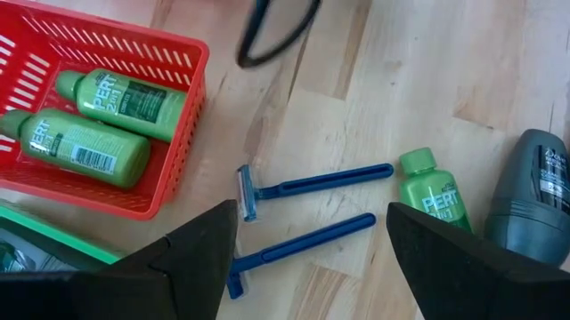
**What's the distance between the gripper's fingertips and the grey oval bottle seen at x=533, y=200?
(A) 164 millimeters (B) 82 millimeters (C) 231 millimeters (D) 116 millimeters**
A

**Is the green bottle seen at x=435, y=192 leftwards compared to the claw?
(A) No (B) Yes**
A

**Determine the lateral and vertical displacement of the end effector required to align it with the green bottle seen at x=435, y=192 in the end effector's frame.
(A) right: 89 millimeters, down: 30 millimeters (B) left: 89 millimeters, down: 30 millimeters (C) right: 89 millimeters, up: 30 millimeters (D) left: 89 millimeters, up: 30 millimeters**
A

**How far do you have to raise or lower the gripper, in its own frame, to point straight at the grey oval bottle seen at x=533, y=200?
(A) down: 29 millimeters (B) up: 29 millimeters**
A

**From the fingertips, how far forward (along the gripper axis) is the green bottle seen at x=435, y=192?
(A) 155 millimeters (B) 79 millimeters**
B

